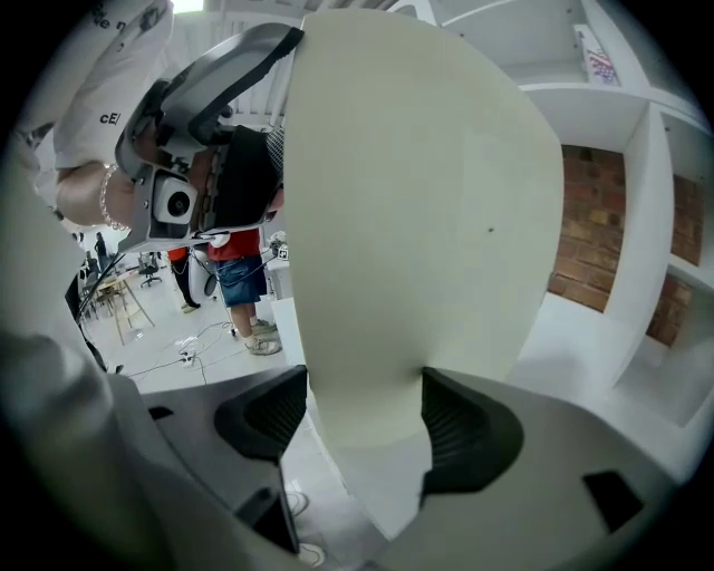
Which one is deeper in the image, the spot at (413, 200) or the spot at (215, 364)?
spot at (215, 364)
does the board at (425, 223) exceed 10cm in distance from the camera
Nope.
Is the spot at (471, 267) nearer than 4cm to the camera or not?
Nope.
